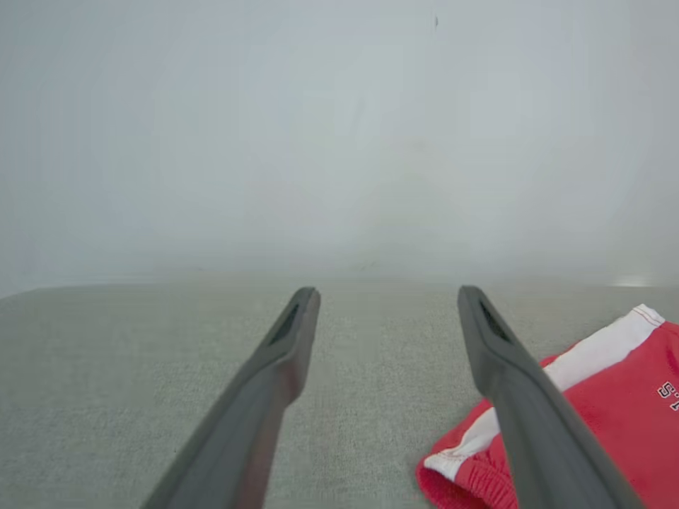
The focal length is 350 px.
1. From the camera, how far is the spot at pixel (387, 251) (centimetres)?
Roughly 54.2 centimeters
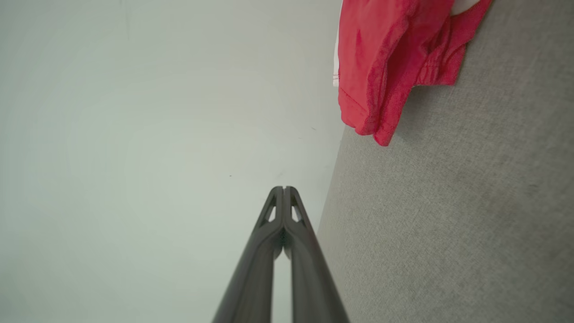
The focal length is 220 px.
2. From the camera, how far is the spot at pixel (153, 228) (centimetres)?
Roughly 54.8 centimeters
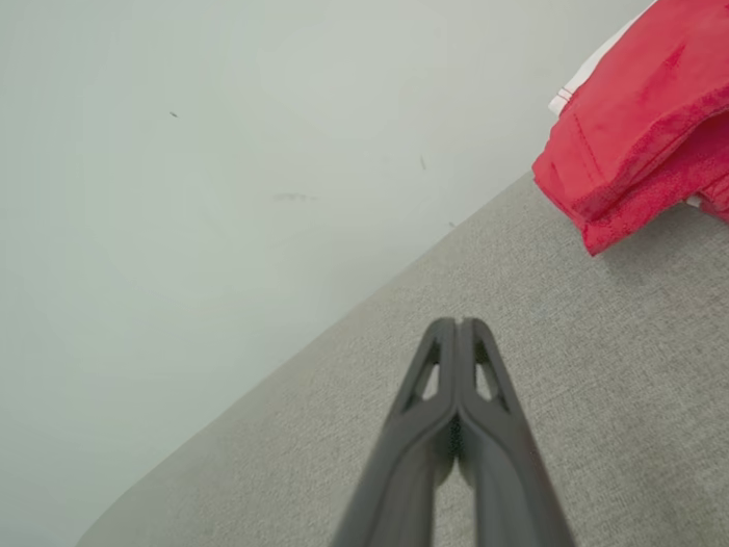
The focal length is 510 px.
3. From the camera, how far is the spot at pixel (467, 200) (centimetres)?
Roughly 63.5 centimeters
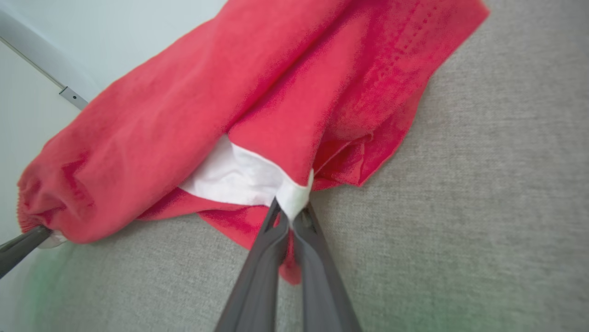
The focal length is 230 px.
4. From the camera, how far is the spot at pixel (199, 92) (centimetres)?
Roughly 9.2 centimeters
